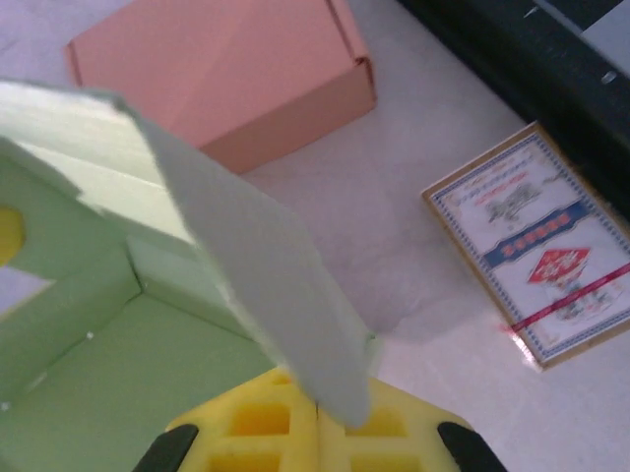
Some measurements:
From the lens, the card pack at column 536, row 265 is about 0.16m away.
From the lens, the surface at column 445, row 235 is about 0.19m away.
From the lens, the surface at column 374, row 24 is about 0.22m away.
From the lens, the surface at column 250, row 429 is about 0.07m away.
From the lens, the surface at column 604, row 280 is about 0.15m away.
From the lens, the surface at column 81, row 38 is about 0.22m away.
